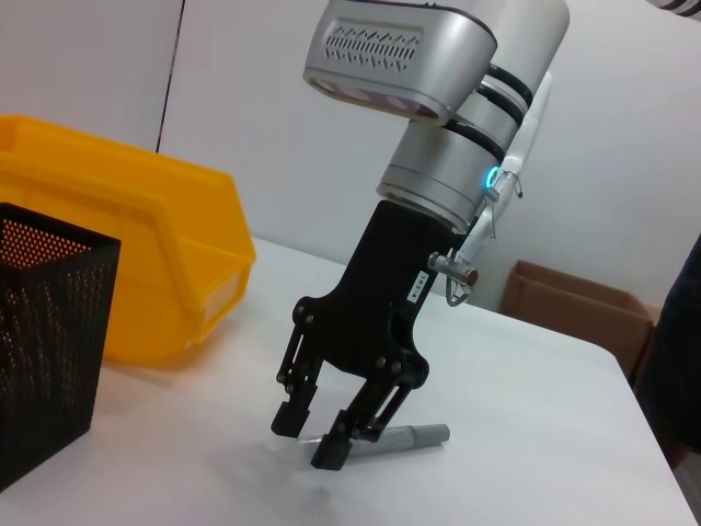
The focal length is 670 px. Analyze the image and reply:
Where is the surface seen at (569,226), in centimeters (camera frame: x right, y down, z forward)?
(89.6, -15.9, 266.4)

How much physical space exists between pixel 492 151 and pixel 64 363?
9.13 inches

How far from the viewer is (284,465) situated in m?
0.382

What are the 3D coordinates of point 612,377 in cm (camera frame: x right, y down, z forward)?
(27.0, 11.2, 67.4)

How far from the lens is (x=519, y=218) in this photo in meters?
2.687

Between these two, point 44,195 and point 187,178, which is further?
point 187,178

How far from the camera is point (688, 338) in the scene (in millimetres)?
1073

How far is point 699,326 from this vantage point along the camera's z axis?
41.61 inches

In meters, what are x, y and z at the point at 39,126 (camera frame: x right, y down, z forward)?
(-0.240, -0.111, 0.533)

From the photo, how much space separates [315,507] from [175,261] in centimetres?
16.8

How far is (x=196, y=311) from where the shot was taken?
420 mm

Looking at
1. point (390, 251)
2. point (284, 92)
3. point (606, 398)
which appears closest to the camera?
point (390, 251)

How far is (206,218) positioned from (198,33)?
0.356 metres

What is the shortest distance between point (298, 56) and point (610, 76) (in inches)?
80.25

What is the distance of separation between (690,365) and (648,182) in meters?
1.692

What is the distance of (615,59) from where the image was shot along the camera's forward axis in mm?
2459

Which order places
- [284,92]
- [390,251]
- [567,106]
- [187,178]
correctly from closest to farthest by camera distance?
[390,251] < [187,178] < [284,92] < [567,106]

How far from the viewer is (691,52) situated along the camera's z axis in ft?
7.926

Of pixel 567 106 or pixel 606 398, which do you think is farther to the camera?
pixel 567 106

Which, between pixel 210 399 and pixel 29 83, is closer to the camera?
pixel 210 399

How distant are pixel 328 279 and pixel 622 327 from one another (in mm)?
1907

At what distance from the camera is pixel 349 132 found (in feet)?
2.616

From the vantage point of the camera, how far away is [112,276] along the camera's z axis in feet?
1.106
